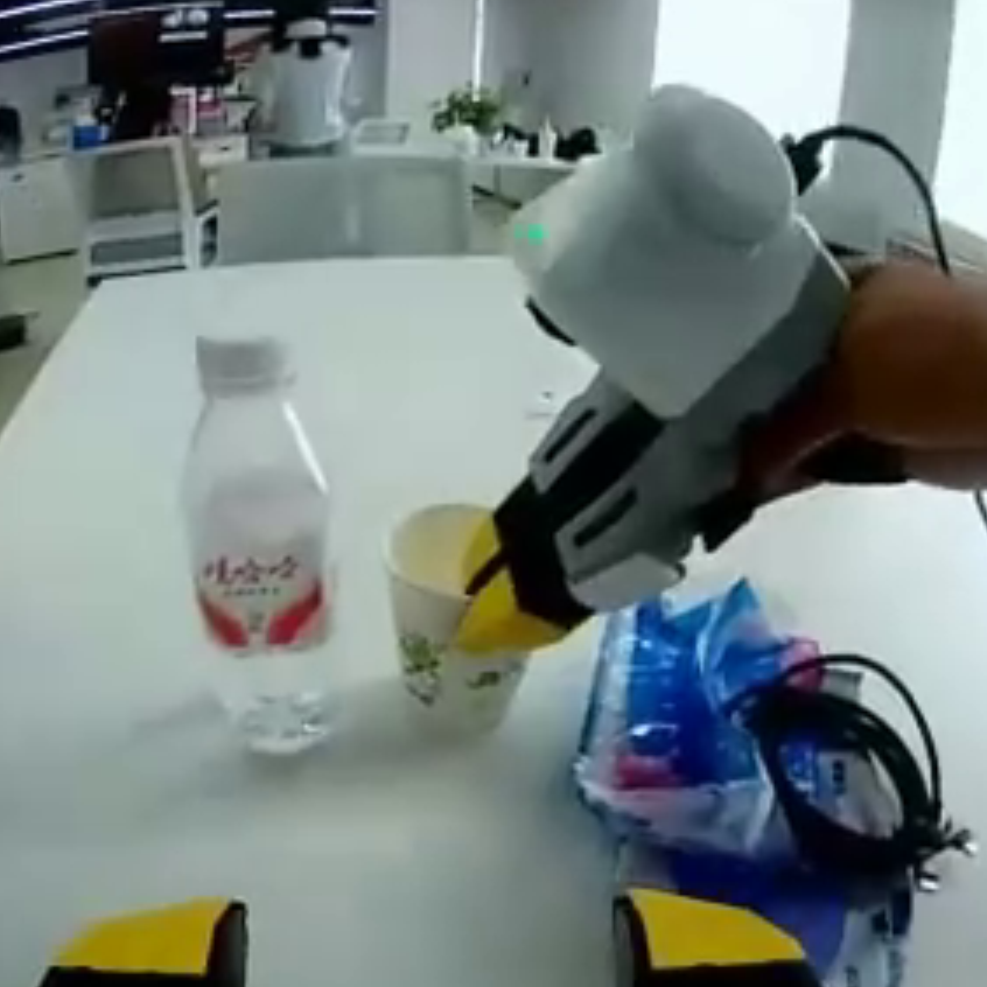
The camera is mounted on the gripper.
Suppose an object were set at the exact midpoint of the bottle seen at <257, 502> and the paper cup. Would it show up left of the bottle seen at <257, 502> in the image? No
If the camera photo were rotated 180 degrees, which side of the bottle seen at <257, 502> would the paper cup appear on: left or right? Left
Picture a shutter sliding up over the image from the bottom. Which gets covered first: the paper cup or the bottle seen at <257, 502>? The paper cup
